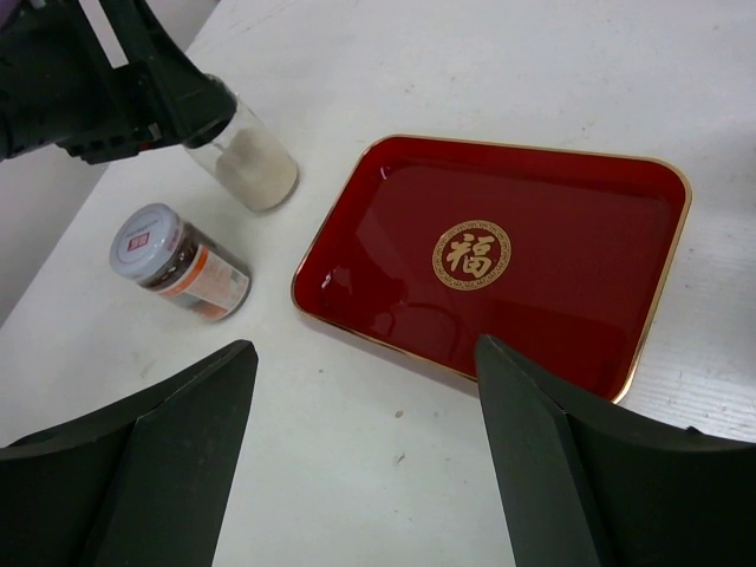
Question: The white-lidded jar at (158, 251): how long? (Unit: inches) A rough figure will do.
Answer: approx. 4 in

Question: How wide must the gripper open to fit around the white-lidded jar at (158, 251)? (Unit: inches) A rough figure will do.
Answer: approx. 2 in

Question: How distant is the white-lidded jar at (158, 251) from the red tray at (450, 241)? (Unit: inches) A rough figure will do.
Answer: approx. 8 in

